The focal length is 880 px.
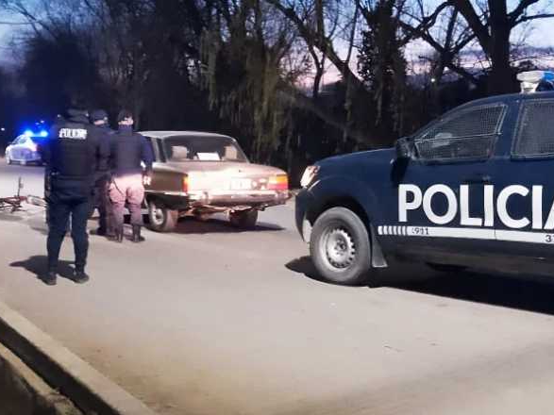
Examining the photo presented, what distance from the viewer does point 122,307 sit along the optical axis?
7.89 m

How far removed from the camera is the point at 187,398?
5254mm

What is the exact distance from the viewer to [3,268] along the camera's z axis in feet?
33.0

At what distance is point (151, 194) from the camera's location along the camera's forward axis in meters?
13.5

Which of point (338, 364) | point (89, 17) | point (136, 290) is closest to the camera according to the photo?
point (338, 364)

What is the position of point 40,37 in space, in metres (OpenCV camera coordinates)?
(-12.46, -8.97, 45.87)

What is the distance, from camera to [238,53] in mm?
24586

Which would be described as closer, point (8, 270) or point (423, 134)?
point (423, 134)

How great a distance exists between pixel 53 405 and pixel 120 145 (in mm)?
7256

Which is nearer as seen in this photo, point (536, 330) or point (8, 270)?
point (536, 330)

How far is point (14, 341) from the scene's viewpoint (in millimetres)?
5848

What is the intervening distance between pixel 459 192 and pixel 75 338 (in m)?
3.53

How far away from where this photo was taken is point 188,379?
18.5 feet

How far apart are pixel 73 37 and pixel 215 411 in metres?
45.4

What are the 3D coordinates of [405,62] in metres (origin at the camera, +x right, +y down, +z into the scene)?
(3.34, -3.77, 23.02)

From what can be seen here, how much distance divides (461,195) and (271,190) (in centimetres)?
567

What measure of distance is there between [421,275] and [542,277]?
1.28 m

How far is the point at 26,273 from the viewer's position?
384 inches

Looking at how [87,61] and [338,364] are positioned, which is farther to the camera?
[87,61]

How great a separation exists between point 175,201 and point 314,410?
8.05 m

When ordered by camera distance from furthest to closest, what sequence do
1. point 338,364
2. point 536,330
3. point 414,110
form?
point 414,110 → point 536,330 → point 338,364

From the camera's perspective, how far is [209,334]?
6.90 meters

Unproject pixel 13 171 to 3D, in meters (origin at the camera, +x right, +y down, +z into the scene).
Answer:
(-9.88, -1.36, 32.67)
